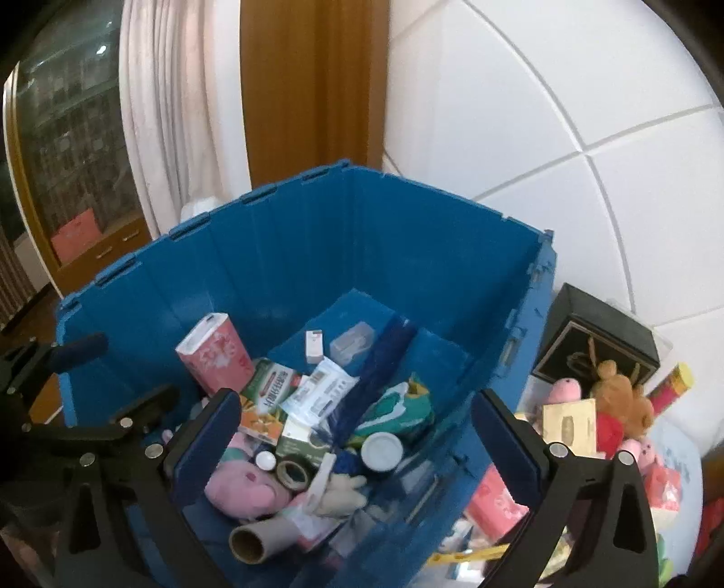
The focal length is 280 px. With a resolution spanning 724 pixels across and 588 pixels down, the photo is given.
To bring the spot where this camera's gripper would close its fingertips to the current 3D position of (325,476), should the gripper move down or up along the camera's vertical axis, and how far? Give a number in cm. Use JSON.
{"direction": "down", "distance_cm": 18.2}

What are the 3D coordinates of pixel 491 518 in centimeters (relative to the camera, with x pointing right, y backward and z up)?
(17.6, -25.7, -27.3)

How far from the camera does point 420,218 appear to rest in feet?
1.544

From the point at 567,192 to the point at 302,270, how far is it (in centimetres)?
55.8

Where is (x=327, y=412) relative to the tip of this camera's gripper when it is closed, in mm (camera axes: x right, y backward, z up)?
(-43, -251, -112)

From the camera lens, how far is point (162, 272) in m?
0.303

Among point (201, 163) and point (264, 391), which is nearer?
point (264, 391)

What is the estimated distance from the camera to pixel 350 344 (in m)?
0.502

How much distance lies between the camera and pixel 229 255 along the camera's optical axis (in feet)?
1.247

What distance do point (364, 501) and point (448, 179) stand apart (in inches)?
25.06

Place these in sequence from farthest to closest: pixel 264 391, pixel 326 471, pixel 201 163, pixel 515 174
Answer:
pixel 201 163 > pixel 515 174 > pixel 264 391 > pixel 326 471

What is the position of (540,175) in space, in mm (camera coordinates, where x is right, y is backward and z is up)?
(369, -423, 267)

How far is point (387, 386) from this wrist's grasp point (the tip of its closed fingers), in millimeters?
373

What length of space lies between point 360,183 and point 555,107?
0.433 m

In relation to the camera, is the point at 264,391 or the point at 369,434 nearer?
the point at 369,434

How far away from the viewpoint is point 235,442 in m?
0.331

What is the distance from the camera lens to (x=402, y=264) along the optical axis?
0.548m

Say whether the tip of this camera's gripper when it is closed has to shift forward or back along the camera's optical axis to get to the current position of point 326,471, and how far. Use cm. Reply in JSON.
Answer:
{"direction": "forward", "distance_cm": 19.3}

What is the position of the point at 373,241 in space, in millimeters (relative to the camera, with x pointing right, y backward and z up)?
(36, -566, 140)

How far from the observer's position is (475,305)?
19.01 inches

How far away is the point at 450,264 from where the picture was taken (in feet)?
1.569

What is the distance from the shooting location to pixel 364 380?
1.520ft

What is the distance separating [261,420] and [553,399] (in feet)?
1.565

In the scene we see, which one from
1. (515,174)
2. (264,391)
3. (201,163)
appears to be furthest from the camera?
(201,163)

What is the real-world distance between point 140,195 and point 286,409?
116.4 centimetres

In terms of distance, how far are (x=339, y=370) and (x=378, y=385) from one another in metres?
0.083

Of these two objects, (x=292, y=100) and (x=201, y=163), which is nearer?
(x=292, y=100)
